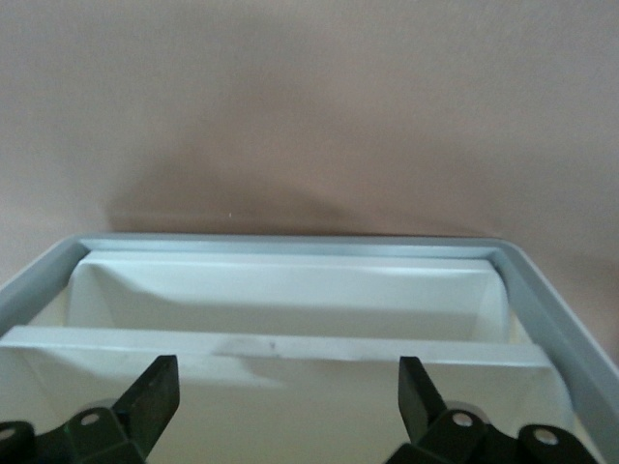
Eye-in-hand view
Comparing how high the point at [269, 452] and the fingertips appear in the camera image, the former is lower.
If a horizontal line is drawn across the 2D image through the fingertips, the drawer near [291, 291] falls above it.
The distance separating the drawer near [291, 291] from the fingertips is 69 mm.
